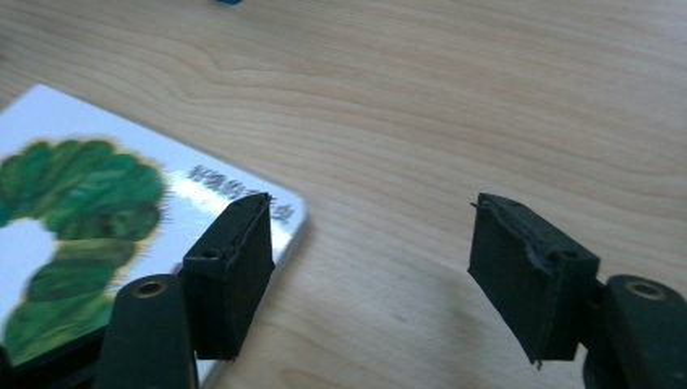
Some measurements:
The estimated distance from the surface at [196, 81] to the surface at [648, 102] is 23 cm.
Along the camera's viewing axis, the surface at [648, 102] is 16 cm out.
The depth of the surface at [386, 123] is 17 cm.
